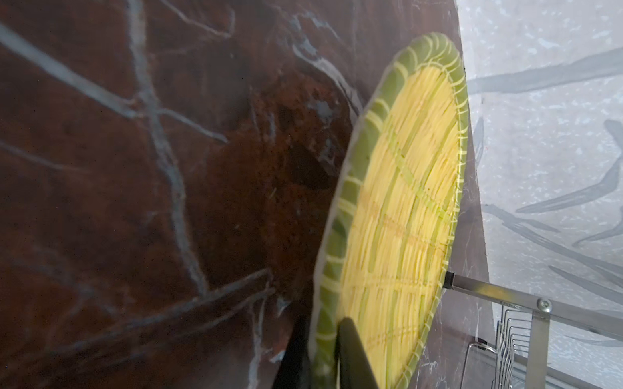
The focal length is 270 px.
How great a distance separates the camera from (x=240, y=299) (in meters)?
0.10

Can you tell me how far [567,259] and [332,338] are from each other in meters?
0.54

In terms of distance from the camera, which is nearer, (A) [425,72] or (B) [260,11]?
(B) [260,11]

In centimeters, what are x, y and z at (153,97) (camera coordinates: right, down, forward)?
(-4.0, -2.3, 7.0)

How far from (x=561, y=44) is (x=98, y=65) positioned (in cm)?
35.8

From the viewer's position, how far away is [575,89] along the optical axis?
0.26 meters

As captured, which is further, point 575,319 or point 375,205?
point 575,319

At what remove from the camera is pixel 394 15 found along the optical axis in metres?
0.15

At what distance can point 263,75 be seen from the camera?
9.2cm

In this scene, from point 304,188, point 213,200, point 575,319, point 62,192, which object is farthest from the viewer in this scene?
point 575,319

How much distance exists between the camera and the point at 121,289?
0.07 meters

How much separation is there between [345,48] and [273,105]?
52 mm

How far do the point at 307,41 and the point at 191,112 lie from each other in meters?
0.06

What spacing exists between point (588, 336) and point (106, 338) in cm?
79.0

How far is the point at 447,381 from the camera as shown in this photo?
31.9 cm

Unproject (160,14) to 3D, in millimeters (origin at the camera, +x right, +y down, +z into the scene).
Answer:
(-38, -43, 69)

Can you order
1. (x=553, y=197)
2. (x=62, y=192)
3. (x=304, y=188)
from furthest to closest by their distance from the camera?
1. (x=553, y=197)
2. (x=304, y=188)
3. (x=62, y=192)

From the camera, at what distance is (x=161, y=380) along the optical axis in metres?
0.08

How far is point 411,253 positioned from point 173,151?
0.14 metres

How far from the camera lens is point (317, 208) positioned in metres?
0.12

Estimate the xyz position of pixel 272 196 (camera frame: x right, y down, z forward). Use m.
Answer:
(-0.014, 0.000, 0.101)

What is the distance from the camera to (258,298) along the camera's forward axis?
0.10 m
